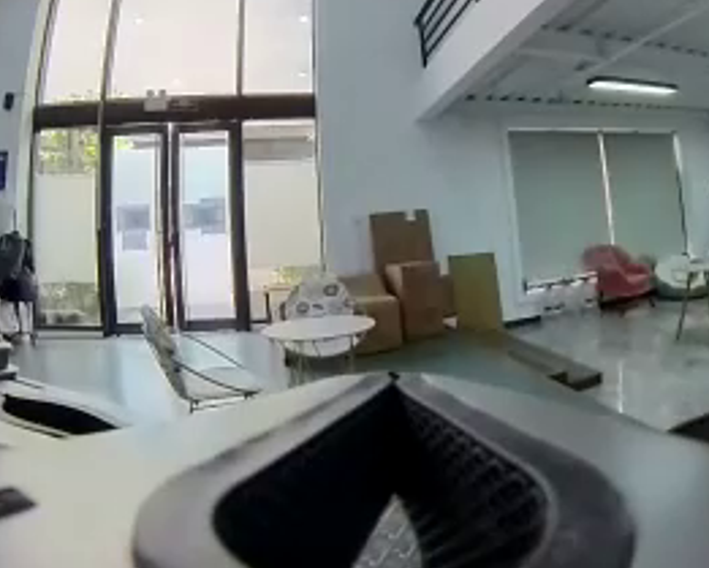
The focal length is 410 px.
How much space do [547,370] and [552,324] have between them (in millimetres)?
1676

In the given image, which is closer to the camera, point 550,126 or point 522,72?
point 522,72

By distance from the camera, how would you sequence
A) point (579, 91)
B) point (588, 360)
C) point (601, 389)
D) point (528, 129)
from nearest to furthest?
point (601, 389) → point (588, 360) → point (579, 91) → point (528, 129)

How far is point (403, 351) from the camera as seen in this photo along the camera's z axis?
3403 mm

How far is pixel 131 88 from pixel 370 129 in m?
2.69

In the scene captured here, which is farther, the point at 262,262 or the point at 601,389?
the point at 262,262

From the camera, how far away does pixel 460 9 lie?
297.2cm

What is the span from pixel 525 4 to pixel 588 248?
3.56m

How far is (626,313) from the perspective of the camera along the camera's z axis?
409.2 centimetres

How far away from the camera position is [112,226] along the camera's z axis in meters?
4.12

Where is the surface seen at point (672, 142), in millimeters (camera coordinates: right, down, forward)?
(4441, -1761, 4506)

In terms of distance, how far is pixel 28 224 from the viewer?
391.3 centimetres

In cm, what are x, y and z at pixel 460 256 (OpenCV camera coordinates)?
(111.6, -26.3, 428.7)

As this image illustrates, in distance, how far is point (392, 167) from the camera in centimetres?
412.3

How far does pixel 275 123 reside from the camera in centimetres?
415.5

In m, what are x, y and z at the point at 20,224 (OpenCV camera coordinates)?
(-3.542, -0.433, 3.794)

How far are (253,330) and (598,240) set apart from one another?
13.698ft

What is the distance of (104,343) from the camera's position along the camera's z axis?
13.155 feet

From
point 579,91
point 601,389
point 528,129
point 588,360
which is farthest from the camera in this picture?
point 528,129

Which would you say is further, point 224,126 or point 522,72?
point 224,126

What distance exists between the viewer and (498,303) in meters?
4.31

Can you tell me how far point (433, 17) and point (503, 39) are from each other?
5.797 feet

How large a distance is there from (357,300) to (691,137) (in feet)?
16.89
